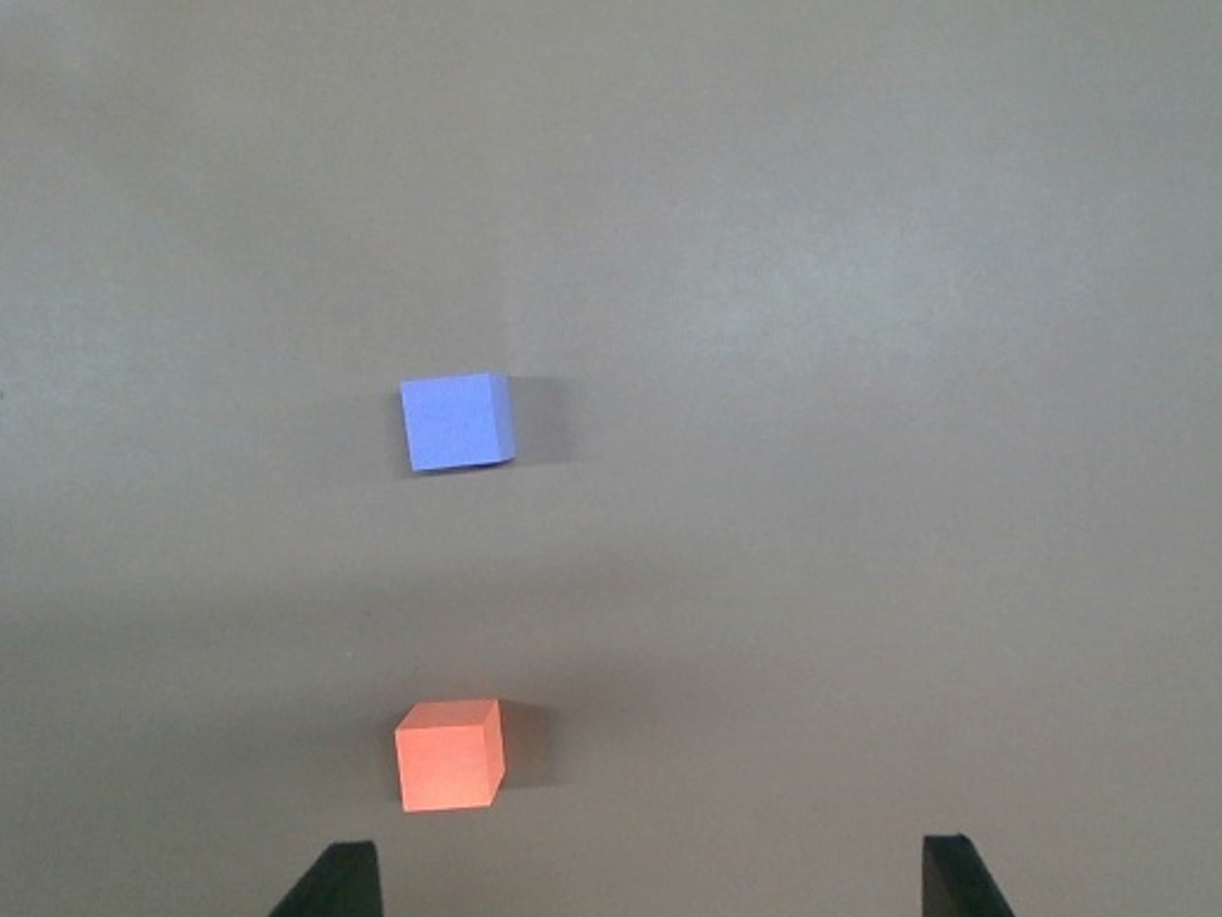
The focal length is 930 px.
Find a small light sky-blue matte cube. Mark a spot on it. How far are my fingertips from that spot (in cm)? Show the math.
Where the fingertips would meet: at (652, 853), depth ≈ 16.4 cm
Small light sky-blue matte cube: at (456, 413), depth ≈ 61.6 cm
Ahead = object depth − fingertip depth = 61.6 − 16.4 = 45.2 cm
Right of the fingertips ≈ -16.1 cm
Down from the fingertips ≈ -13.0 cm
Straight-line distance = √(ahead² + right² + down²) = √(45.2² + (-16.1)² + (-13.0)²) = 49.7 cm
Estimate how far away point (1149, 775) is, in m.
0.72
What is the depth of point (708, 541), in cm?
69.0
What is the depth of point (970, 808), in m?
0.72
